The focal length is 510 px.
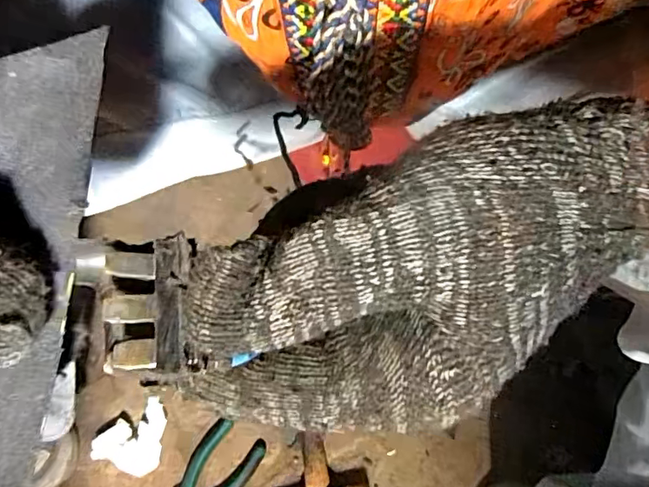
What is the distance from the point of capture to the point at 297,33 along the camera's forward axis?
26.1 cm

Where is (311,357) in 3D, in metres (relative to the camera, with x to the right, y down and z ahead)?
(-0.003, 0.028, 0.124)

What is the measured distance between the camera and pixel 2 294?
0.379 feet

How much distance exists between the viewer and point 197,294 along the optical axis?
0.377 feet

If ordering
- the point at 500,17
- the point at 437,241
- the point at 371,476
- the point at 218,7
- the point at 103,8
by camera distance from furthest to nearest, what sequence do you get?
the point at 371,476, the point at 103,8, the point at 218,7, the point at 500,17, the point at 437,241

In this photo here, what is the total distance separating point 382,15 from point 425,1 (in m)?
0.021

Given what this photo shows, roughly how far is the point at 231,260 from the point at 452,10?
17.7 cm

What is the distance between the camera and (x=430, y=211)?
110 mm

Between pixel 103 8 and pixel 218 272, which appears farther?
pixel 103 8

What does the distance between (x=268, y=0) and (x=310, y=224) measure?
0.173 meters

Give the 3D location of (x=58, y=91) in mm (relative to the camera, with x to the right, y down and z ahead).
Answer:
(-78, -45, 150)

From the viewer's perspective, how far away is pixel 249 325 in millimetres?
115

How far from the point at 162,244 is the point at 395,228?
0.058m

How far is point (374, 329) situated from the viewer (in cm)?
12.1

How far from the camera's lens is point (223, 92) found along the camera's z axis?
38.9 centimetres

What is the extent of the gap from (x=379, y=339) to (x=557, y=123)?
6.7 cm

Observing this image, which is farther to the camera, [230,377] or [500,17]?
[500,17]

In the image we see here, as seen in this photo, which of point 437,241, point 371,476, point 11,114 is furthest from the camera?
point 371,476

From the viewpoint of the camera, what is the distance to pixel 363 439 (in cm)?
59.1

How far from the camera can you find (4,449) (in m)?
0.112

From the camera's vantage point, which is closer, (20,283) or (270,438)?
(20,283)

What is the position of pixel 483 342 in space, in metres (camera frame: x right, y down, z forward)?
(0.035, 0.022, 0.114)
